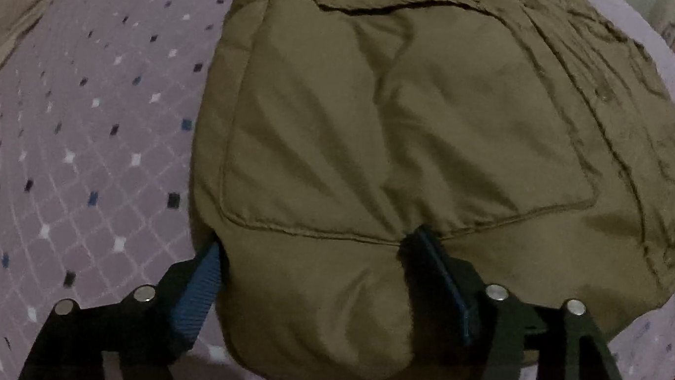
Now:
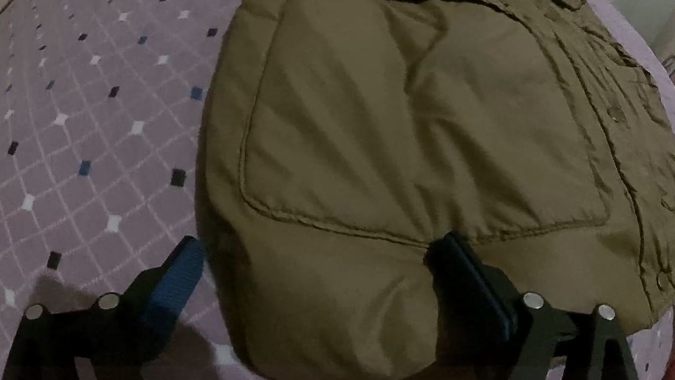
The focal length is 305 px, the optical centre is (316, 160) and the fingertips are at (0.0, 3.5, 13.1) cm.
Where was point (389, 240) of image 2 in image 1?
[356, 240]
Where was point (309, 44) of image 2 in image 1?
[276, 70]
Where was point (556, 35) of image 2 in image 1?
[534, 23]
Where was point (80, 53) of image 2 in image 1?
[82, 97]
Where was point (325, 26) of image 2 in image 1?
[292, 50]
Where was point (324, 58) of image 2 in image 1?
[290, 80]
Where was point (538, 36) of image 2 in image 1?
[514, 27]
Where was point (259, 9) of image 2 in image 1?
[233, 42]
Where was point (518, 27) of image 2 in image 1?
[491, 21]
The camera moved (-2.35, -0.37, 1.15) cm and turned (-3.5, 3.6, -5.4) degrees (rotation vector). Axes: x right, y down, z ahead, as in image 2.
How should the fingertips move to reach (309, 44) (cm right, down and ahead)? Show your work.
In image 1: (276, 70)
Lens distortion: small
Corrected for the turn = (276, 70) rotated by (3.5, -3.6, 5.4) degrees = (265, 44)
Shift in x = 265 - 309 = -44 px
Pixels from centre = 265 - 316 = -51 px
Depth = (focal length × move right - pixels from centre × move ahead) / shift = (305 × (-2.35) - (-51) × 1.15) / (-44) = (-716.75 - (-58.65)) / (-44) = -658.1 / (-44) = 15.0 cm
Right of the camera ≈ -0.4 cm
Down from the camera ≈ -6.0 cm
Offset = (right, down, depth) - fingertips = (-0.4, -6.0, 15.0) - (0.0, 3.5, 13.1) = (-0.4, -9.5, 1.9) cm
Between the fingers? no
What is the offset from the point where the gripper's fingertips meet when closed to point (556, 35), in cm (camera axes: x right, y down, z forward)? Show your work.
In image 1: (534, 23)
Lens distortion: too large to triangulate
Depth by eye ≈ 18.5 cm
Right of the camera ≈ 20.7 cm
Down from the camera ≈ -10.8 cm
Offset = (right, down, depth) - fingertips = (20.7, -10.8, 18.5) - (0.0, 3.5, 13.1) = (20.7, -14.3, 5.4) cm
Between the fingers? no
